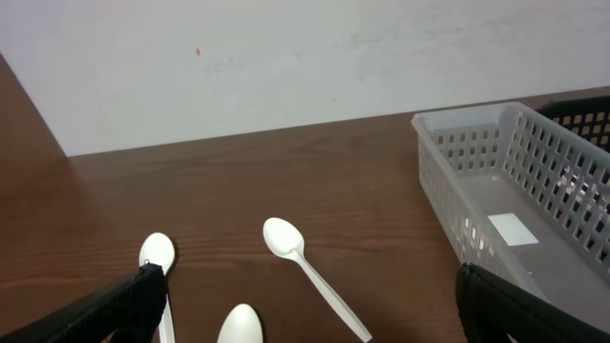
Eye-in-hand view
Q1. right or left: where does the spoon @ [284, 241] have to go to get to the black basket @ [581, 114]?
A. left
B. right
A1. B.

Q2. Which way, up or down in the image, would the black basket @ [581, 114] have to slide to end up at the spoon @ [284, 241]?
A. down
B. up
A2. A.

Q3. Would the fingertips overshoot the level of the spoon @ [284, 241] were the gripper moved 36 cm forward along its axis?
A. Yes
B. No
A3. A.

